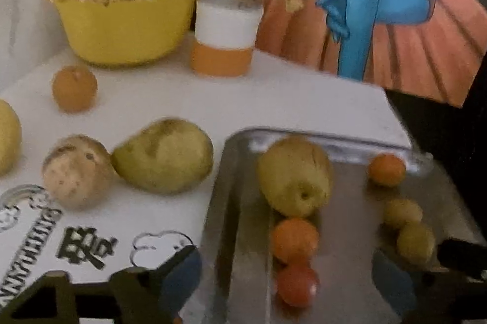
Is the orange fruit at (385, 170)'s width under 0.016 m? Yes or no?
no
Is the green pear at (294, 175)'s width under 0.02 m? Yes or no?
no
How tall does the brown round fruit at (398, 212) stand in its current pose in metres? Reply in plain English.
As it sits, the brown round fruit at (398, 212) is 0.03 m tall.
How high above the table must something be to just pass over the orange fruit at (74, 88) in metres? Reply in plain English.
The top of the orange fruit at (74, 88) is 0.04 m above the table.
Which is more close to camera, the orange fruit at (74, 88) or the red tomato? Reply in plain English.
The nearer to the camera, of the orange fruit at (74, 88) and the red tomato, is the red tomato.
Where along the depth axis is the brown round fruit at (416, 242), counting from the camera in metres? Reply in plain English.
The depth of the brown round fruit at (416, 242) is 0.23 m.
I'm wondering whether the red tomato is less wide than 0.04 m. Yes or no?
yes
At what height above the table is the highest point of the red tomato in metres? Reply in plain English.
Measured up from the table, the highest point of the red tomato is at 0.02 m.
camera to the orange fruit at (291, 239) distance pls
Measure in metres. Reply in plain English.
The orange fruit at (291, 239) has a depth from the camera of 0.21 m.
